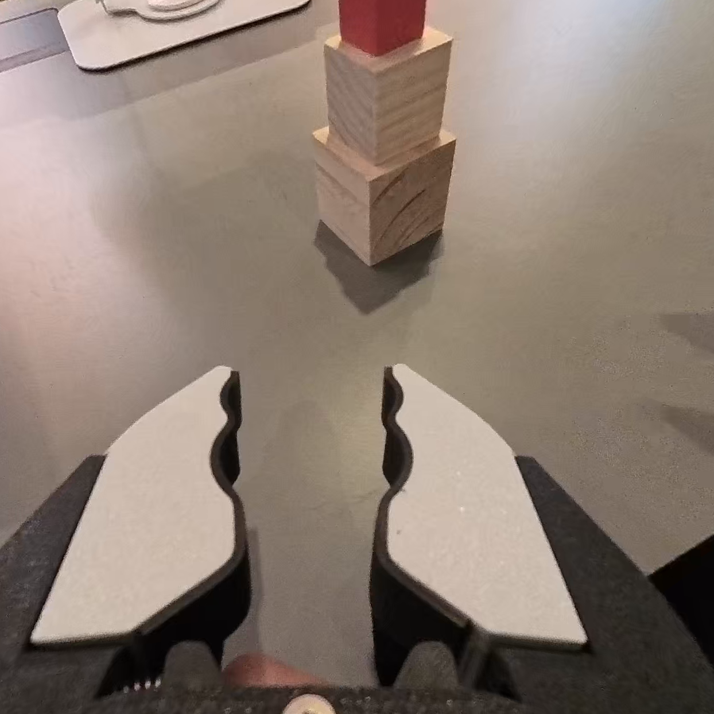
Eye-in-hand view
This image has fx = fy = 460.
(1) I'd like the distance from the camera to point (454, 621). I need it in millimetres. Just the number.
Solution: 61
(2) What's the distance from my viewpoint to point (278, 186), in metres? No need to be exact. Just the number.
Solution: 0.30
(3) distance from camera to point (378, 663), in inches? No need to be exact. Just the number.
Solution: 6
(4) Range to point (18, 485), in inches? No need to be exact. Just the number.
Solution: 7
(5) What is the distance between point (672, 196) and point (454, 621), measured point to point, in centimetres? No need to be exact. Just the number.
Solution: 30
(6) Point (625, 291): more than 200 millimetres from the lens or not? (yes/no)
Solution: Yes.
